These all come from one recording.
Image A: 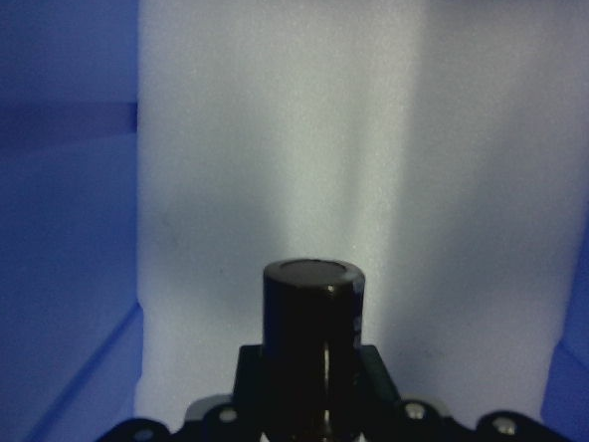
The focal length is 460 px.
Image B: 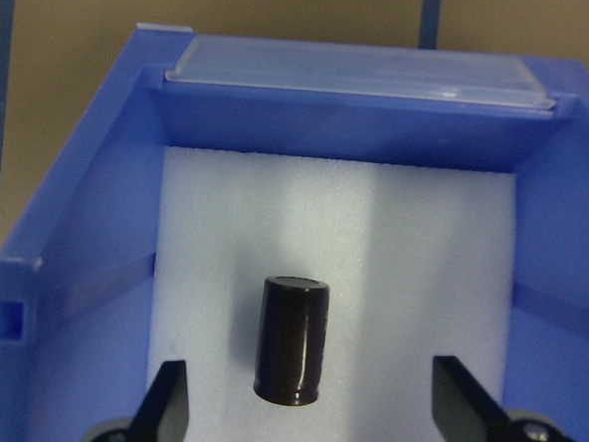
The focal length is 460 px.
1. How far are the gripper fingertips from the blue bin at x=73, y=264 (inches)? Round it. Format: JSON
{"estimate_in": 3}
